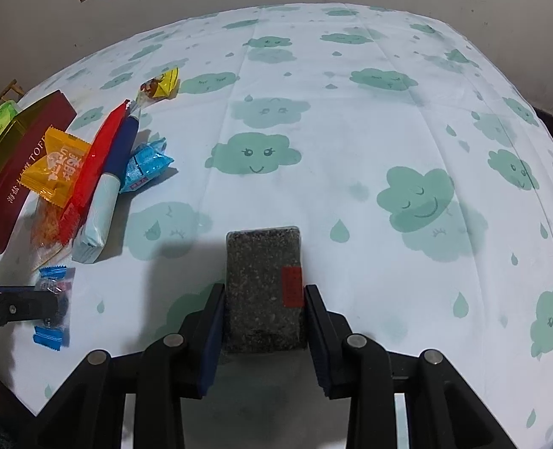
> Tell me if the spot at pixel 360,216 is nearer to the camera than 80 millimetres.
no
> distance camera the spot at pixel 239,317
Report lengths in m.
It's about 0.105 metres away.
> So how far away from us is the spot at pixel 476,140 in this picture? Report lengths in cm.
About 17.4 centimetres.
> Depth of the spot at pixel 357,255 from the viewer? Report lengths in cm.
13.9 centimetres from the camera.
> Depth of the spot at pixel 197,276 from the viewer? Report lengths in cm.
Its depth is about 14.2 centimetres.
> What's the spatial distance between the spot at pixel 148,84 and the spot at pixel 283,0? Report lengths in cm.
About 103.1 centimetres, straight-line.
